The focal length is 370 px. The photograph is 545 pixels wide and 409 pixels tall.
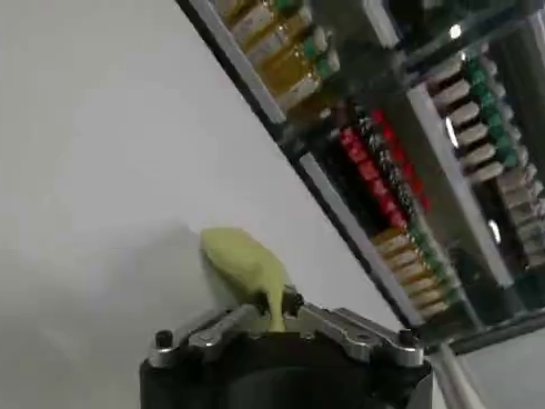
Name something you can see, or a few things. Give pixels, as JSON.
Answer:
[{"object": "green cloth", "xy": [242, 270]}]

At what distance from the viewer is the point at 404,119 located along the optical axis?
1.356 metres

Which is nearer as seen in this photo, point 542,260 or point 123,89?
point 123,89

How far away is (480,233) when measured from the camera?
1278 millimetres

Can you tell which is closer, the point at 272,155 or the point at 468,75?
the point at 272,155

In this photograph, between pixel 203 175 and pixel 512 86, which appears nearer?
pixel 203 175

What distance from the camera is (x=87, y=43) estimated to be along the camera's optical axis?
10.26 inches

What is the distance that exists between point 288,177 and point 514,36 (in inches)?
39.34

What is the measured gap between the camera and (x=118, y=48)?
291 millimetres

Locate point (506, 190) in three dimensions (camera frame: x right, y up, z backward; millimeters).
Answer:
(755, 45, -1222)

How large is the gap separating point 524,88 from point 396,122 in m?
0.394

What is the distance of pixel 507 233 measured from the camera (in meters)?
1.323

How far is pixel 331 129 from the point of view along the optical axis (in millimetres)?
993

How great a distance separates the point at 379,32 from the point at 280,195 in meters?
0.730

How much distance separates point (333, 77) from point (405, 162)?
359mm

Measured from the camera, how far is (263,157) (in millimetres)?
488

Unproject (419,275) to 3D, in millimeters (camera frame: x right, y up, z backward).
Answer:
(531, -257, -1362)

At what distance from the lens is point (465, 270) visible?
157.3cm
